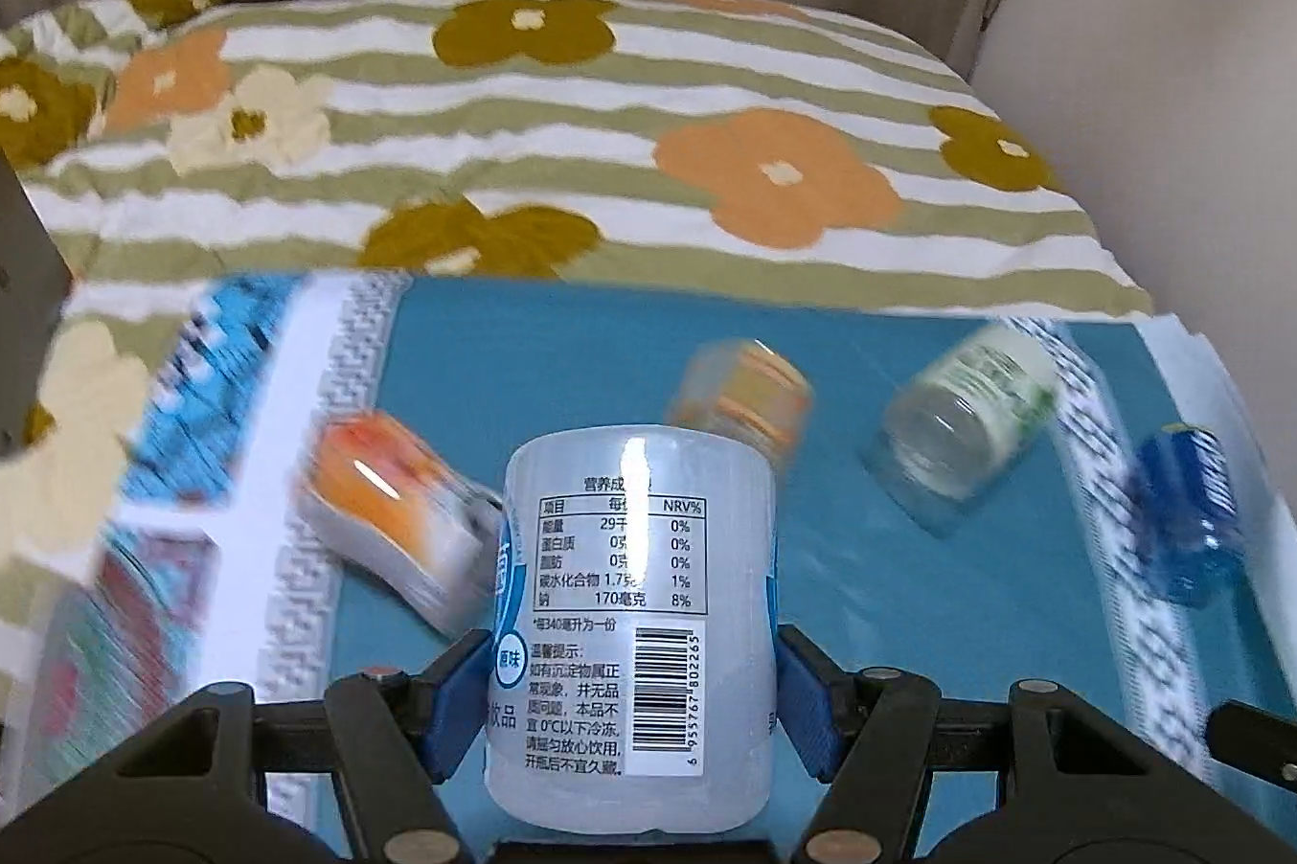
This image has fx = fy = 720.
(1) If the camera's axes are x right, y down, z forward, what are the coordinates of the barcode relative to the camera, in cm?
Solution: (0.6, 3.5, 12.0)
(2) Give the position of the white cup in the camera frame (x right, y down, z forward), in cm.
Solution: (0.0, 2.5, 12.3)
